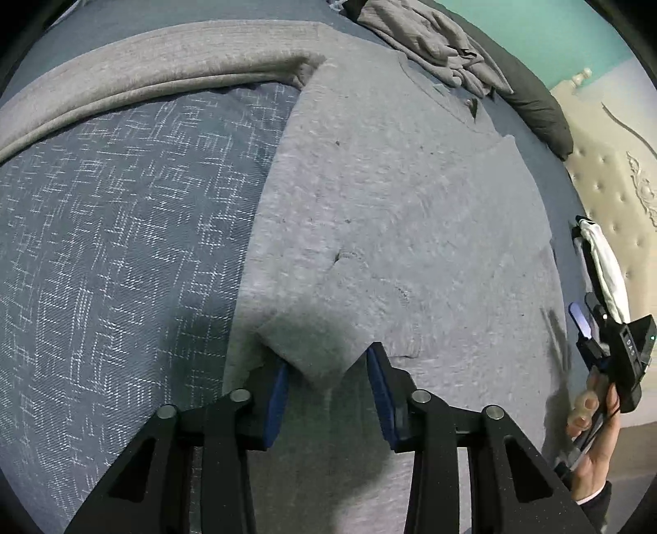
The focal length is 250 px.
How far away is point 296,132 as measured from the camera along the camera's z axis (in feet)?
0.462

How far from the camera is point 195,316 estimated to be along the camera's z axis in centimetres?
10.8

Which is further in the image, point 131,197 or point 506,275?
point 506,275

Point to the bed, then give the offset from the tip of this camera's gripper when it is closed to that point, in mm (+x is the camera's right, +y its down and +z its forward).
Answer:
(123, 214), offset (-111, -71, -30)

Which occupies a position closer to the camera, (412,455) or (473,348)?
(412,455)

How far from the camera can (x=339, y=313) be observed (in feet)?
0.423

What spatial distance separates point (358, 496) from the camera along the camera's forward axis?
106 millimetres

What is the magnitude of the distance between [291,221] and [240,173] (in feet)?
0.149

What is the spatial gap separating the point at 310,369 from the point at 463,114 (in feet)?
1.444

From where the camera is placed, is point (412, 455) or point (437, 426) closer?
point (437, 426)

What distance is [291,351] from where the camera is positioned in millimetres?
110

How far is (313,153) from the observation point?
145mm

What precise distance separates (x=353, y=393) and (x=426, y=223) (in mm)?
131

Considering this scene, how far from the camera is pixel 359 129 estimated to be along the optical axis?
0.172 meters

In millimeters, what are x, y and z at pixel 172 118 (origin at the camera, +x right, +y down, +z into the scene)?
(-105, -108, 120)

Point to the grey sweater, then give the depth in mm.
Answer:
(394, 214), 167 mm

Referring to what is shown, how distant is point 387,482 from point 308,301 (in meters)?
0.122

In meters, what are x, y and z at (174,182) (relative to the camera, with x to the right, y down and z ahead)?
(-0.088, -0.055, 0.116)

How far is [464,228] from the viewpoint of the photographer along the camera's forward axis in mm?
198
